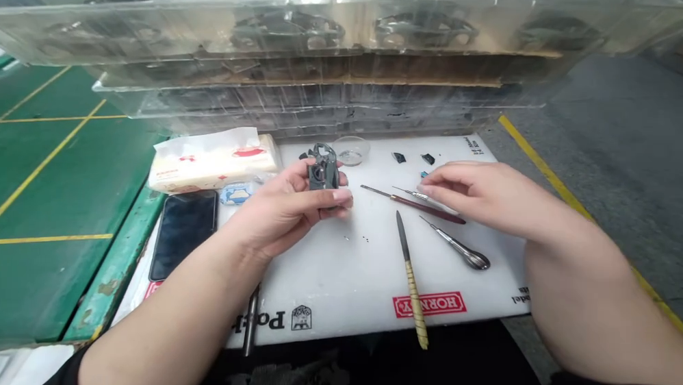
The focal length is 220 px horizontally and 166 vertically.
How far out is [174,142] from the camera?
30.2 centimetres

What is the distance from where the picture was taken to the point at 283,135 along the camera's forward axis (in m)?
0.384

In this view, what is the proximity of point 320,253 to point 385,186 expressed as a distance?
17.0 cm

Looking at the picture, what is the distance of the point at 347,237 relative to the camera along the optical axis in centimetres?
33.2

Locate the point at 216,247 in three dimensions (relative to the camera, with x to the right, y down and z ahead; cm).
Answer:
(-11.8, 6.8, 21.5)

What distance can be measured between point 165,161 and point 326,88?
27.4 cm

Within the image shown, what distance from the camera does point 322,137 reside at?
424mm

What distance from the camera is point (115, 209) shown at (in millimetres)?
380

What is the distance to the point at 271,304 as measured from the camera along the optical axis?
11.42 inches

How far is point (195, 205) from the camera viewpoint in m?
0.347

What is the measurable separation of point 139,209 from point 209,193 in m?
0.119

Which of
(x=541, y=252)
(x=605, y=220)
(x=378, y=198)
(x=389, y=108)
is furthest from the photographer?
(x=605, y=220)

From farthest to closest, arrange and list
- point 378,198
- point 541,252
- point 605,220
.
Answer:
point 605,220
point 378,198
point 541,252

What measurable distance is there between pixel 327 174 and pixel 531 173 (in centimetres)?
155.8

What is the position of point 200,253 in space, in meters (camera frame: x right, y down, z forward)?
(-0.133, 0.075, 0.216)

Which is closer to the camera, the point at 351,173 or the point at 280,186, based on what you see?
the point at 280,186

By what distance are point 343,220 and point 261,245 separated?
0.145 meters

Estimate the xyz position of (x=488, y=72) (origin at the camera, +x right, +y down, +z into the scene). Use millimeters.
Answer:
(168, -181, 224)

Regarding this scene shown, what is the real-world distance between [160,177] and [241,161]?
0.373ft

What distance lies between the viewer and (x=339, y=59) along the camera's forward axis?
21.3 cm

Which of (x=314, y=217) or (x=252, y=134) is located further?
(x=252, y=134)

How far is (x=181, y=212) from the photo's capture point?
1.118 ft

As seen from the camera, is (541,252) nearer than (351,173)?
Yes
